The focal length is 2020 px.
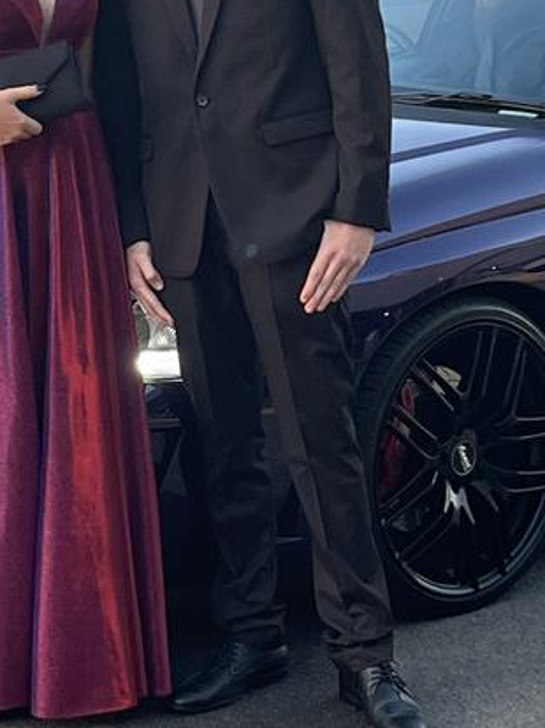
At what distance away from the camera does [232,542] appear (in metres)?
4.21

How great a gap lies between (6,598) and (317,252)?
0.92m

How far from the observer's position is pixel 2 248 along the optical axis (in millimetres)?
3961

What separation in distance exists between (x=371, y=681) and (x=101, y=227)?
1.06 meters

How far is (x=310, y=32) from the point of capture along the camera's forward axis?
387 centimetres

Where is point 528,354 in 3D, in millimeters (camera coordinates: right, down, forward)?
(577, -23, 4599)

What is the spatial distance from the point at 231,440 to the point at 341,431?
238mm

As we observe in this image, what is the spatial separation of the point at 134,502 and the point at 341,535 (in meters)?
0.42

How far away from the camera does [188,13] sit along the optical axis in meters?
3.92

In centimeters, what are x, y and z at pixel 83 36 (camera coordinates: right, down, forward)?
(-38, -66, 406)

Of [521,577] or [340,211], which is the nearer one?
[340,211]

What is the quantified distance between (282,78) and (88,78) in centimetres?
46

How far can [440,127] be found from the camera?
491 cm

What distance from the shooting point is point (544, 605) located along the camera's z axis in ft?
15.6

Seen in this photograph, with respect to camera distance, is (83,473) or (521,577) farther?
(521,577)

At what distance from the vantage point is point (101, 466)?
399 cm

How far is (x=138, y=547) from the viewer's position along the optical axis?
4085 millimetres

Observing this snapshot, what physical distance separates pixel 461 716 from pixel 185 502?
71 centimetres

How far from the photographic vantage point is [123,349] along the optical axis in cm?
408

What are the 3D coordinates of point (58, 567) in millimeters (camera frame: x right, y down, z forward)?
(-419, 398, 3973)
